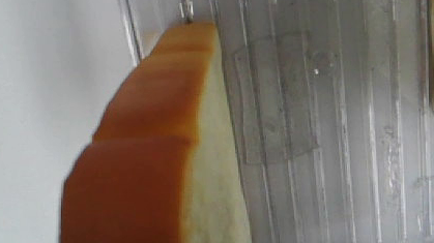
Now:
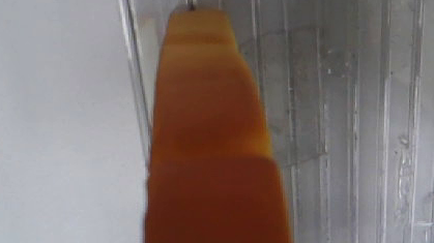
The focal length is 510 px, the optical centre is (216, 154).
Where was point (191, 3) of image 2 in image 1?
[187, 17]
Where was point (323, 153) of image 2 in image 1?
[316, 147]
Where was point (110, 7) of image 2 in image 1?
[115, 25]
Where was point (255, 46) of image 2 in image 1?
[247, 52]
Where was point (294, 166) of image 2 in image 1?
[290, 160]
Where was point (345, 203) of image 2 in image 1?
[340, 192]
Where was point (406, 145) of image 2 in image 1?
[391, 134]
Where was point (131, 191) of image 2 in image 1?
hidden
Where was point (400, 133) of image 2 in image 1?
[385, 124]
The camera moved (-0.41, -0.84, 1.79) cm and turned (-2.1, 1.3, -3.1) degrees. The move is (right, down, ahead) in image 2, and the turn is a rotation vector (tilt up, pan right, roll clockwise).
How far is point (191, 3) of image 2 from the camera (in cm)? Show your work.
In image 1: (187, 17)
Lens distortion: small
Without the rotation = (187, 17) rotated by (2.1, -1.3, 3.1) degrees = (183, -5)
Disparity in x = 183 - 191 = -8 px, too small to triangulate
Depth ≈ 17.6 cm
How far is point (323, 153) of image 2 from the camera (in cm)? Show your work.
In image 1: (316, 147)
Lens distortion: small
Without the rotation = (316, 147) rotated by (2.1, -1.3, 3.1) degrees = (305, 133)
Disparity in y = 133 - 153 = -20 px
Pixels from centre = 133 - 154 = -21 px
Depth = (focal length · move down - pixels from centre · move ahead) / disparity = (510 · (-0.84) - (-21) · 1.79) / (-20) = (-428.4 - (-37.59)) / (-20) = -390.81 / (-20) = 19.5 cm
